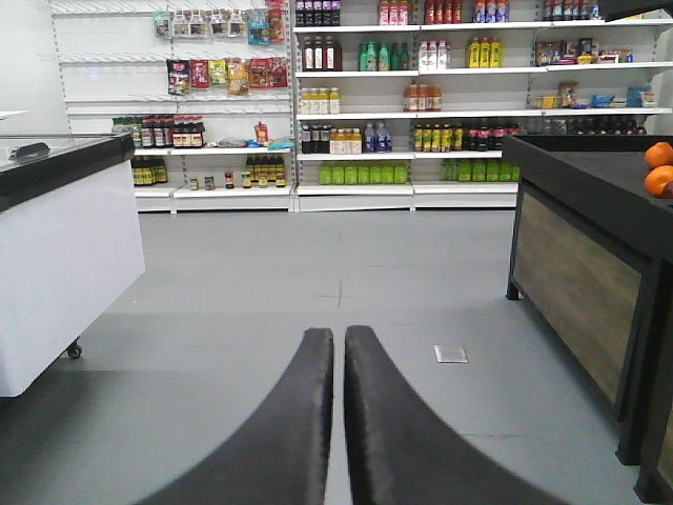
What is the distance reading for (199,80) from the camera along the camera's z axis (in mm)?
4014

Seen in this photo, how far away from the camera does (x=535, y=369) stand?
1846 millimetres

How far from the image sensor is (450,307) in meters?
2.338

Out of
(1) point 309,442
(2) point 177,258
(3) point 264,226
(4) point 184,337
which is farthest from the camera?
(3) point 264,226

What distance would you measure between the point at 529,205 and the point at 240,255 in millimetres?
1662

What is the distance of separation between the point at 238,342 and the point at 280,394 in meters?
2.058

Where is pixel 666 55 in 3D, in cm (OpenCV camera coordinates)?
(246.1, -133.3, 385.0)

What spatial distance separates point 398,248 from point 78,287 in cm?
197.2

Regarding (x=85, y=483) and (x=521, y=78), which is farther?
(x=521, y=78)

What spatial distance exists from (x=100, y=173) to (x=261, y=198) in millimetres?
2340

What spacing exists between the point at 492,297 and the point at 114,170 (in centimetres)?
170.9

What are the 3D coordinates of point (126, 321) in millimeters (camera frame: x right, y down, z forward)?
(-897, 374, 2275)

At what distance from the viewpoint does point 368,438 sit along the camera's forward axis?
2.98 inches

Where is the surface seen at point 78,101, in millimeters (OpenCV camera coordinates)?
(-2008, -1059, 4139)

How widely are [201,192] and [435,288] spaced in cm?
218.3

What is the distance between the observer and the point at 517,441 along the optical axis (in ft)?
4.912

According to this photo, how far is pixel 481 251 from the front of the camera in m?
3.035

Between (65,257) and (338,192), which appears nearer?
(65,257)

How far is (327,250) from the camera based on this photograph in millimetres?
3109

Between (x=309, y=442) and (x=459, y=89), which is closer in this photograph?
(x=309, y=442)

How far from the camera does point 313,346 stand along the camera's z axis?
106 mm

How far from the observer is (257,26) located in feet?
12.804

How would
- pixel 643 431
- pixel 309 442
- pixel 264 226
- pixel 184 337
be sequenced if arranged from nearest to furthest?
pixel 309 442, pixel 643 431, pixel 184 337, pixel 264 226
